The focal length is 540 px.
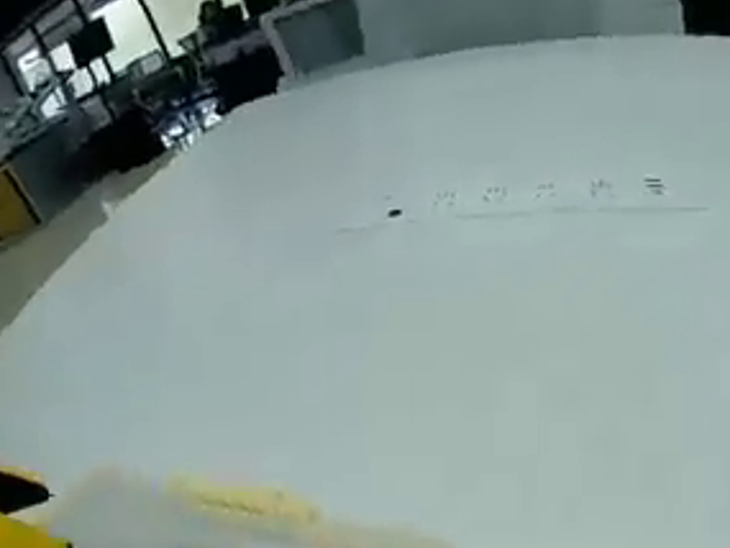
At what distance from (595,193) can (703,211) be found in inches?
3.35

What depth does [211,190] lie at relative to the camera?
2.210 feet

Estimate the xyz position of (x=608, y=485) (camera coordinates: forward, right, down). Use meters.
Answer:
(0.196, 0.103, 0.084)

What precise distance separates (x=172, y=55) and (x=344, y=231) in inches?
205.54

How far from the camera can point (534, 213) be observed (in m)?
0.383

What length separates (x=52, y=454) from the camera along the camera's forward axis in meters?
0.332

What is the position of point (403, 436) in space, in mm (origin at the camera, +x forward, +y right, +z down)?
(253, 19, 79)

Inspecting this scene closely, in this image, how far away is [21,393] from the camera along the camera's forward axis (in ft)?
1.403

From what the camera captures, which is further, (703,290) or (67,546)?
(703,290)

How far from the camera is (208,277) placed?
46.3cm

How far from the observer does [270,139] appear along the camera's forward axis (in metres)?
0.786

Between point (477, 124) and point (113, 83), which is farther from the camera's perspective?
point (113, 83)

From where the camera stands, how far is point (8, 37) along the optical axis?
4705 mm

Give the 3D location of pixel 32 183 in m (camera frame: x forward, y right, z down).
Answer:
(4.068, -2.880, -0.926)

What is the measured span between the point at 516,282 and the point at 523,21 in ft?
2.474

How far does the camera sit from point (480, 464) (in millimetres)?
226

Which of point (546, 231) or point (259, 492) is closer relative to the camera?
point (259, 492)

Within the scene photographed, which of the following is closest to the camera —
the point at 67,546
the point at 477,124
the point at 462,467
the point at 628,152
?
the point at 67,546

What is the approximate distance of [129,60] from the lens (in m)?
4.905

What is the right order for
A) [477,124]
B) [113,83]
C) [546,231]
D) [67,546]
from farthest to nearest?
[113,83] > [477,124] > [546,231] > [67,546]

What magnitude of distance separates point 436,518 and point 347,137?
0.537 metres

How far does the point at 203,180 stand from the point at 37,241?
395.4cm

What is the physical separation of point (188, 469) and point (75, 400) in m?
0.166
